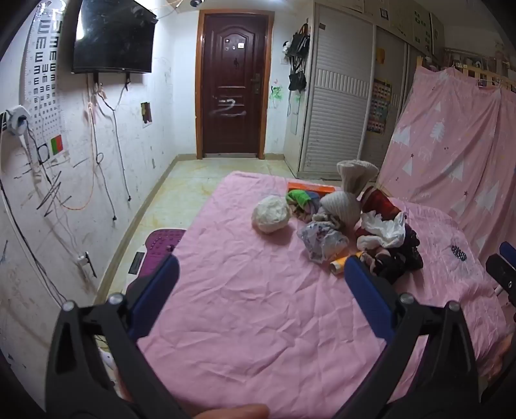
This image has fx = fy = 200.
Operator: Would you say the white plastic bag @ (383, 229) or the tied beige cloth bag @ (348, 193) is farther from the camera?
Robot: the tied beige cloth bag
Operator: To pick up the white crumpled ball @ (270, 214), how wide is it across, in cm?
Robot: 5.6 centimetres wide.
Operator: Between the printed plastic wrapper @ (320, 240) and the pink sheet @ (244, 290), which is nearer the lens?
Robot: It looks like the pink sheet is nearer.
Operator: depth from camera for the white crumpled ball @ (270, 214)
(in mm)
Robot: The depth is 270 millimetres.
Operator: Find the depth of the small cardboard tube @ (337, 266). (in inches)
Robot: About 8.5 inches from the camera.
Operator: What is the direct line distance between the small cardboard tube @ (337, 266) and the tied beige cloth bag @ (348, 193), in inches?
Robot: About 4.2 inches, straight-line.
